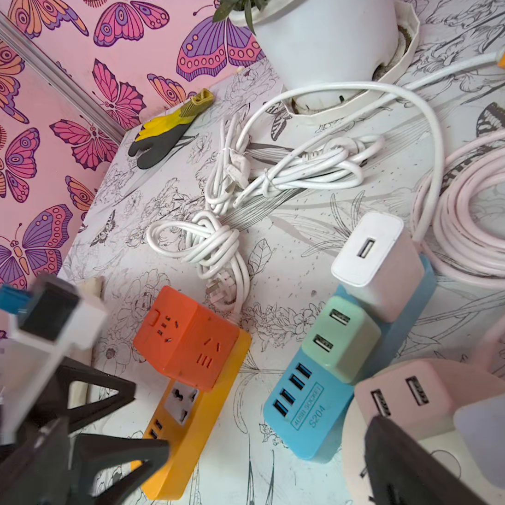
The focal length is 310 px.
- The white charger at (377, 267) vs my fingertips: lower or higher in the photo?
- higher
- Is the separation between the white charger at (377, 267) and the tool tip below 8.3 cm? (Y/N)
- N
